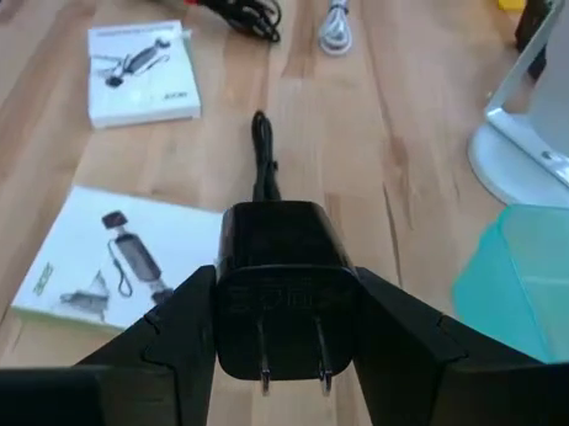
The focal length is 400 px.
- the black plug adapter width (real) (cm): 3.1
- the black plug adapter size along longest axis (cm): 4.6
